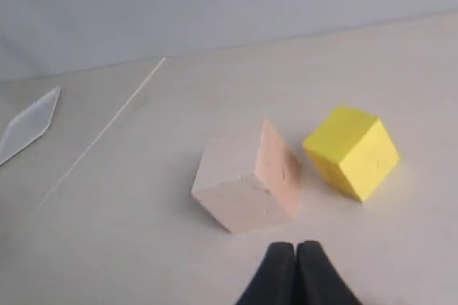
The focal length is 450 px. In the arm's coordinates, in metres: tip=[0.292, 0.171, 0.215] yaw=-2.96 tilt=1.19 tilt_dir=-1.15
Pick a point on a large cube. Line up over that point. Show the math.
Large cube: at (247, 178)
Where the gripper would land: below the picture
Error right in the picture ~ -0.146 m
Error up in the picture ~ 0.228 m
Picture right, in the arm's axes = (cos(yaw), sin(yaw)) = (cos(-2.96), sin(-2.96)) = (-0.984, -0.181)
Picture up, in the arm's axes = (-sin(yaw), cos(yaw)) = (0.181, -0.984)
Move = error right * picture right + error up * picture up = -0.146 * (-0.984, -0.181) + 0.228 * (0.181, -0.984) = (0.185, -0.198) m
New position = tip + move = (0.292, 0.171) + (0.185, -0.198) = (0.477, -0.027) m
Distance to move = sqrt(0.185**2 + (-0.198)**2) = 0.271 m
Lined up to begin with (within 0.02 m)? 0.271 >= 0.02, so no
